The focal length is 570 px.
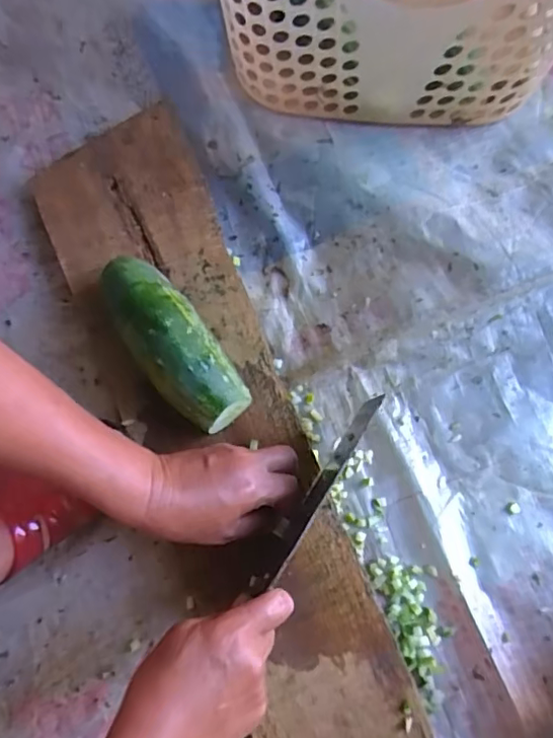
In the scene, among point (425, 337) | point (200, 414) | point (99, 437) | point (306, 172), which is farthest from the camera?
point (306, 172)

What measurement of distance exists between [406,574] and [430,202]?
0.353 metres

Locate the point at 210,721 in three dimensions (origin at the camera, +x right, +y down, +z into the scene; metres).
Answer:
(-0.041, 0.216, 0.351)

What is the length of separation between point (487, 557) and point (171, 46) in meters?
0.603

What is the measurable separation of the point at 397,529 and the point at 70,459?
0.293 metres

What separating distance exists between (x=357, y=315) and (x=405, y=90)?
22.7 cm

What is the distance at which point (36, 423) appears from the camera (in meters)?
0.350

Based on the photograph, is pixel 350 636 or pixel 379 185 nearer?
pixel 350 636

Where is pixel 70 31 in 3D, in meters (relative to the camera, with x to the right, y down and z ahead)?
(-0.226, -0.369, 0.627)

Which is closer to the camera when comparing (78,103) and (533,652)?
(533,652)

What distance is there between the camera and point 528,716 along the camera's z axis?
1.541 feet

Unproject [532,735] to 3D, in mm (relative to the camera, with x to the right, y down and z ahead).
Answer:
(208, 297, 465)

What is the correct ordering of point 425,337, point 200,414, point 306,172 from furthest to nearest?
point 306,172
point 425,337
point 200,414

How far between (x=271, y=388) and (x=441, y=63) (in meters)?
0.332

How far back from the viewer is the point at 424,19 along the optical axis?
0.466 m

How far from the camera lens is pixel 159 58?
61.8 centimetres

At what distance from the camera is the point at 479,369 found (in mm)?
547

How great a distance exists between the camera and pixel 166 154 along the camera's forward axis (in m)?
0.583

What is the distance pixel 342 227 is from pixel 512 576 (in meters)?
0.358

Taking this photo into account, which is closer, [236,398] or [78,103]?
[236,398]

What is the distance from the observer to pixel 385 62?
0.523m

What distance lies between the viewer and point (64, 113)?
2.034ft

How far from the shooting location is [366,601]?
481 millimetres
